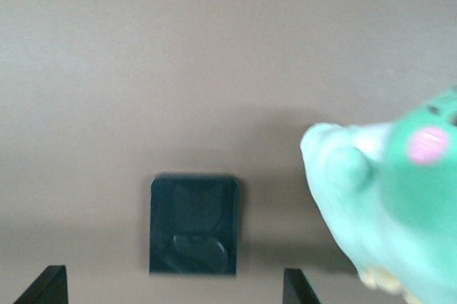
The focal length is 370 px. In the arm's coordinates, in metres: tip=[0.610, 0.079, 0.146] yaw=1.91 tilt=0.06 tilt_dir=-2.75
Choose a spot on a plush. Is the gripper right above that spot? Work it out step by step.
Plush: pixel (408, 189)
Going straight down, the gripper lands at: (188, 207)
Gap right in the picture ~ 0.105 m
Gap up in the picture ~ 0.037 m
Picture right, in the arm's axes = (cos(yaw), sin(yaw)) = (cos(1.91), sin(1.91)) = (-0.333, 0.943)
Picture up, in the arm's axes = (-sin(yaw), cos(yaw)) = (-0.943, -0.333)
Move = gap right * picture right + gap up * picture up = 0.105 * (-0.333, 0.943) + 0.037 * (-0.943, -0.333) = (-0.070, 0.087) m
Target = tip + move = (0.610, 0.079) + (-0.070, 0.087) = (0.540, 0.166) m
Distance to move = sqrt((-0.070)**2 + 0.087**2) = 0.112 m
Lined up (within 0.02 m)? 0.112 >= 0.02, so no
